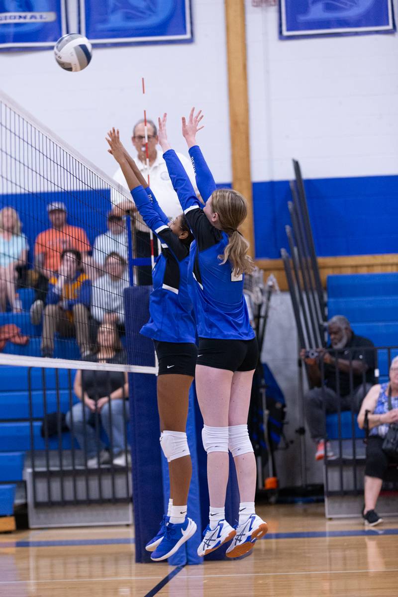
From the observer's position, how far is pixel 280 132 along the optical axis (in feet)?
64.3

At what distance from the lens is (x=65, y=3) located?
66.0 feet

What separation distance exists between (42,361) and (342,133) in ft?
40.4

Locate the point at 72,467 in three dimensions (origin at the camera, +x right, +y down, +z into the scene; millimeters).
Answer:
(-1235, 1652, 15437)

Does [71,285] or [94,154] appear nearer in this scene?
[71,285]

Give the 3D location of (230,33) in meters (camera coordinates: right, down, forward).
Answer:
(0.39, -3.28, 19.61)

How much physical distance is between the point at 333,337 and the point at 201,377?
8.82 metres

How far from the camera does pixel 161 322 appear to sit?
907 centimetres

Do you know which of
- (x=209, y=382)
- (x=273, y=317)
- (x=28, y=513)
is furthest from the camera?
(x=273, y=317)

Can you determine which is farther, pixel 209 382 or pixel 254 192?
pixel 254 192

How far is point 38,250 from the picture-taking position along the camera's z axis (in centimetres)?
1550

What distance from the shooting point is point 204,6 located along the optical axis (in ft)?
65.5

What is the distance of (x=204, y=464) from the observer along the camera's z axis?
11.8 metres

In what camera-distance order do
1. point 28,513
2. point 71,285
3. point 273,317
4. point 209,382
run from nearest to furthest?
point 209,382 → point 71,285 → point 28,513 → point 273,317

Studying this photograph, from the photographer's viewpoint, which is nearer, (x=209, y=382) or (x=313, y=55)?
(x=209, y=382)

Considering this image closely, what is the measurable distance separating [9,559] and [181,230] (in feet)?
14.6

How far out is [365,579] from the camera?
1017 cm

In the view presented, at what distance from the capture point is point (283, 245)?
19344 millimetres

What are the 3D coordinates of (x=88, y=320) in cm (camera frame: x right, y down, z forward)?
(-72, 14, 1023)

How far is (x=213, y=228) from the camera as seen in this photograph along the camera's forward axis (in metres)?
7.95

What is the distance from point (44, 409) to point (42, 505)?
0.99 metres

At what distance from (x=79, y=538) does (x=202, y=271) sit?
7.01 metres

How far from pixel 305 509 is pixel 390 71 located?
603 centimetres
